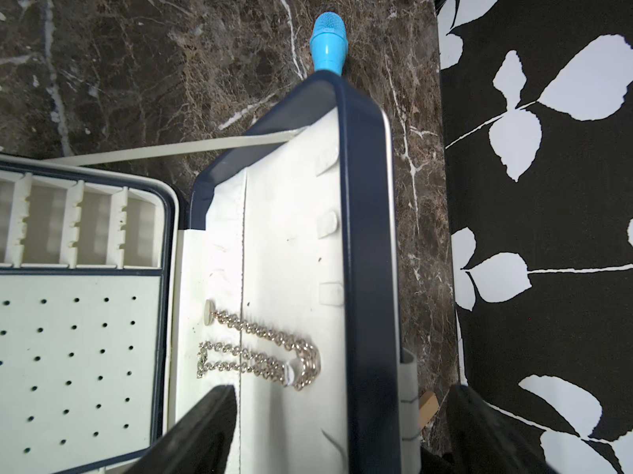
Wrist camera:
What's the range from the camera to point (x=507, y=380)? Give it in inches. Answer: Depth: 14.6 in.
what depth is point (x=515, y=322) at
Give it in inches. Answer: 14.7 in.
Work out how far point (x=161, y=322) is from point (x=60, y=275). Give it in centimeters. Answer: Somewhere around 6.1 cm.
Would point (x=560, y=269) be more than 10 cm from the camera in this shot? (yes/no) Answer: yes
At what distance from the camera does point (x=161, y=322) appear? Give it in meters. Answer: It's 0.191 m away.
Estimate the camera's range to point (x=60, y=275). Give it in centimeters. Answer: Somewhere near 17.4 cm.
